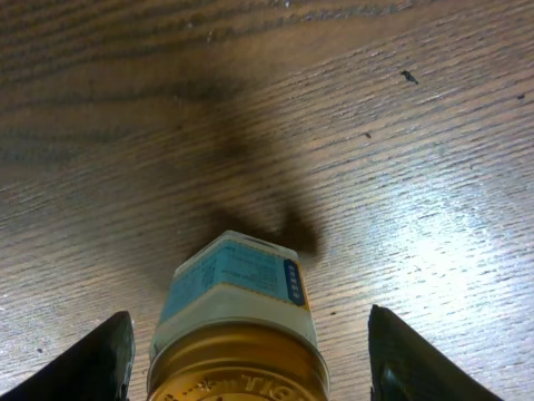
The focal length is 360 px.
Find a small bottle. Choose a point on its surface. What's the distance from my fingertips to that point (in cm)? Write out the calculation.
Where the fingertips would meet: pixel (236, 332), depth ≈ 9.5 cm
Small bottle: pixel (234, 352), depth ≈ 7.0 cm
Forward = object depth − fingertip depth = 7.0 − 9.5 = -2.5 cm
Right of the fingertips ≈ 0.0 cm
Down from the fingertips ≈ -0.5 cm
Total distance = √(forward² + right² + down²) = √((-2.5)² + 0.0² + (-0.5)²) = 2.5 cm
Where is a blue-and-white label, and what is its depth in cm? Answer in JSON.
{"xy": [236, 265], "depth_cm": 9.2}
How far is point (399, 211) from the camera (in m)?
0.109
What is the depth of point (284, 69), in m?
0.096
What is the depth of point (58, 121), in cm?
10.3
